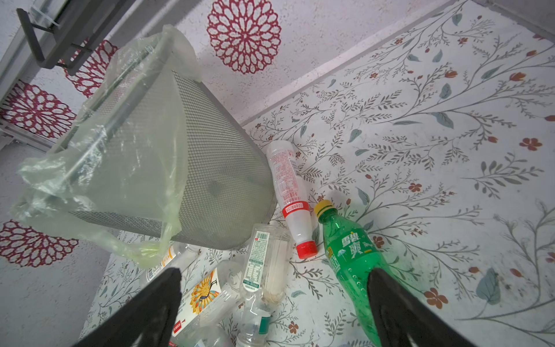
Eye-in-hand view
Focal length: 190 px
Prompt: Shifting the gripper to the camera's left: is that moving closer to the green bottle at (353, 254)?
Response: no

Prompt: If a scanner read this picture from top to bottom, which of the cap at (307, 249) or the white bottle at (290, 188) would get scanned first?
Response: the white bottle

